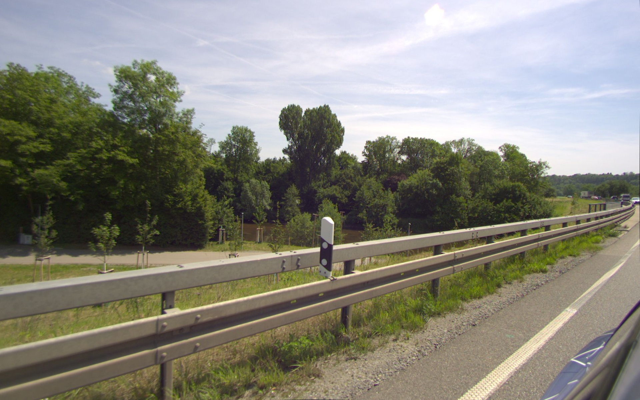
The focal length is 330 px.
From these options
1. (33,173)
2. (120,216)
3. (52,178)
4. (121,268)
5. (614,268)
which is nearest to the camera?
(614,268)

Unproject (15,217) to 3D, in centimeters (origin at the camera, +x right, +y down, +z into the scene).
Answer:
(-3055, 210, 3367)

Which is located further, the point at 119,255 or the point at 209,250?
the point at 209,250

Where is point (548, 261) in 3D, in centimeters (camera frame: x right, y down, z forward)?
(542, 147, 771)

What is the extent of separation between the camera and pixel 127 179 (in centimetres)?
3454

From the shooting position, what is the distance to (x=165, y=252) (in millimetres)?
33713

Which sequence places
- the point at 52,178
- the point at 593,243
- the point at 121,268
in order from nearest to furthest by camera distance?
the point at 593,243
the point at 121,268
the point at 52,178

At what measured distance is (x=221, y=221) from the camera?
38.1 m

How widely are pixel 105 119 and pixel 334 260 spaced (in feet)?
89.3

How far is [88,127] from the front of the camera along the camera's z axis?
3262cm

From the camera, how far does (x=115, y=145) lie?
3546cm

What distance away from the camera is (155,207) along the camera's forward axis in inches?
1344

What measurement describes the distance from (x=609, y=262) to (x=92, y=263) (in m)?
33.6

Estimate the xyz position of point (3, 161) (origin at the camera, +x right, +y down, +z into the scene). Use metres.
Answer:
(-26.91, -2.92, 28.56)

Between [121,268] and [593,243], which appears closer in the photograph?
[593,243]

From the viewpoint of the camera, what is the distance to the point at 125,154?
32.9 m

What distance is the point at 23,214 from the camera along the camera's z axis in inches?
1318

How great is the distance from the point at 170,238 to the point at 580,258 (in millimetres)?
34993

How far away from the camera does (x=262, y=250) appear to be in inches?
1457

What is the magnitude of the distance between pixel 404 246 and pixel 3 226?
46138 millimetres

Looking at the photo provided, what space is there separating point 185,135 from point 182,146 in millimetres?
1457

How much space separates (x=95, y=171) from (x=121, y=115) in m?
6.48

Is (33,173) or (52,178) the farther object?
(52,178)
